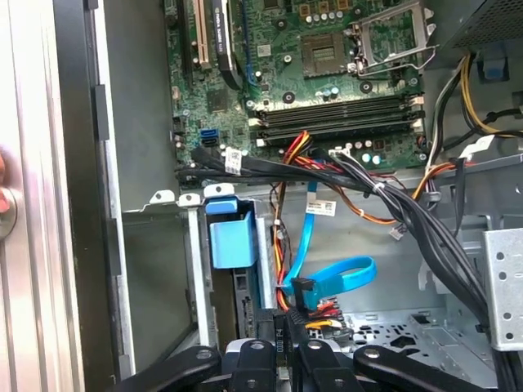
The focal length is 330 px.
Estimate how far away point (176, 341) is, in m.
0.278
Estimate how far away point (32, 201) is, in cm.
37.5
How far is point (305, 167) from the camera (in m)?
0.271
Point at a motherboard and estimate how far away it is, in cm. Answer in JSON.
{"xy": [265, 71], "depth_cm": 32.3}
